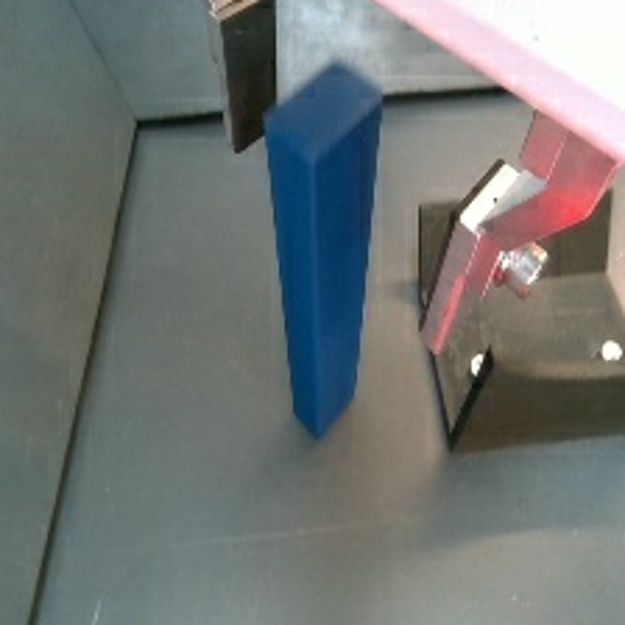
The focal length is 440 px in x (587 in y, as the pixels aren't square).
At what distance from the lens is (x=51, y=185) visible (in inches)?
10.86

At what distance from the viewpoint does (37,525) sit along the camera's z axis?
0.703 feet

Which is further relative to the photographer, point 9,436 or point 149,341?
point 149,341

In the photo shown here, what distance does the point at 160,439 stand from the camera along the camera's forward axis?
0.24 metres

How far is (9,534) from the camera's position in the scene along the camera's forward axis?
0.671ft

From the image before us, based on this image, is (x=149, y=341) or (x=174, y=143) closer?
(x=149, y=341)

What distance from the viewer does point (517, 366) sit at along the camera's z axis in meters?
0.18

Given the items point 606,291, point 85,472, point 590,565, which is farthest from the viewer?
point 606,291

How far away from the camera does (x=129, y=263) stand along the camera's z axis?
0.30 meters

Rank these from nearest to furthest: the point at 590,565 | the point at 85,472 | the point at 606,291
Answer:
the point at 590,565 < the point at 85,472 < the point at 606,291

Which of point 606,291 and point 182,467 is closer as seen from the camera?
point 182,467

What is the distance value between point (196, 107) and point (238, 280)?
13.6 cm

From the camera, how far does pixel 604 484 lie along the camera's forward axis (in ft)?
0.75

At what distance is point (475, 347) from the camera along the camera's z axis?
256 millimetres

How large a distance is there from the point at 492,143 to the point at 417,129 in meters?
0.06

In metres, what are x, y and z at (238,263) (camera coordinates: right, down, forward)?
(-0.050, -0.025, 0.297)

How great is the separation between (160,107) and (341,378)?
24.6 centimetres

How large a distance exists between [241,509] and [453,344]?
0.14 meters

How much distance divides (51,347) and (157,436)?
72mm

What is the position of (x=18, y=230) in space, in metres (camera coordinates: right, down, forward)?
(-0.172, -0.036, 0.250)

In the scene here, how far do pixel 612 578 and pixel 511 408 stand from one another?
0.08 metres

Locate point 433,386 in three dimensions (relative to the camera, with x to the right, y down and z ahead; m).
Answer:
(0.070, 0.032, 0.254)

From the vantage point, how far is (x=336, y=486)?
0.23 meters
